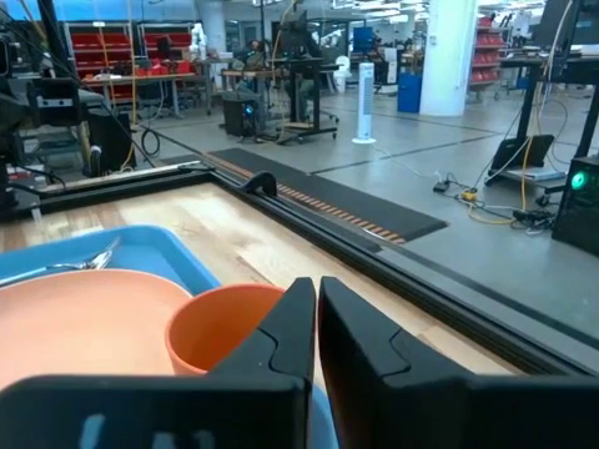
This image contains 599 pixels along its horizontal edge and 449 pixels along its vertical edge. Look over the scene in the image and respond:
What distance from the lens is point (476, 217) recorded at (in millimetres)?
2404

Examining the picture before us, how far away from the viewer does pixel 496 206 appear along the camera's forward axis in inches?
100.24

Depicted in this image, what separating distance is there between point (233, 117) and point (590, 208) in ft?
10.381

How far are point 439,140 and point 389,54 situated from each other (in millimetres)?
1737

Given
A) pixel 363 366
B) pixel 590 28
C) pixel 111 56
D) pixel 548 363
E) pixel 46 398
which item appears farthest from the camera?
pixel 111 56

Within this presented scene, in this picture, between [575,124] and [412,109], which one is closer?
[575,124]

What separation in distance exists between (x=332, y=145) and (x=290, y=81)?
32.25 inches

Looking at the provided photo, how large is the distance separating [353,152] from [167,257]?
127.78 inches

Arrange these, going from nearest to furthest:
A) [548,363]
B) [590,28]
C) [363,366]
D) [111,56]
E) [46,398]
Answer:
[46,398] → [363,366] → [548,363] → [590,28] → [111,56]

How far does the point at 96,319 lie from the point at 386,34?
212.84 inches

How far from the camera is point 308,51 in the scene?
398.6 cm

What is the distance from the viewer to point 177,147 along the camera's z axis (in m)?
3.622

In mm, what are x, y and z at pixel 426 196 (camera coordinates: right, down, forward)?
(811, -181, 2663)

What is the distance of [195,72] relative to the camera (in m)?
4.339

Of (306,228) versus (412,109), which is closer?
(306,228)

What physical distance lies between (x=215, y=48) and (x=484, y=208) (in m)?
3.539

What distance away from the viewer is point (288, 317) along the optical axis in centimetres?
7.8

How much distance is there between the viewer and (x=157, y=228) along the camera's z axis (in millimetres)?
478

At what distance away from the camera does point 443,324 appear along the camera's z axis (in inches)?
14.26

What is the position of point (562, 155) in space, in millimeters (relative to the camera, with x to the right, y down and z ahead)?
(1978, -524, 3169)

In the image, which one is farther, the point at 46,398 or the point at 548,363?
the point at 548,363

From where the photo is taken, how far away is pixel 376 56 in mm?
5054

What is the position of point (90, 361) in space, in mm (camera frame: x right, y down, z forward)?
(-165, 108, 306)
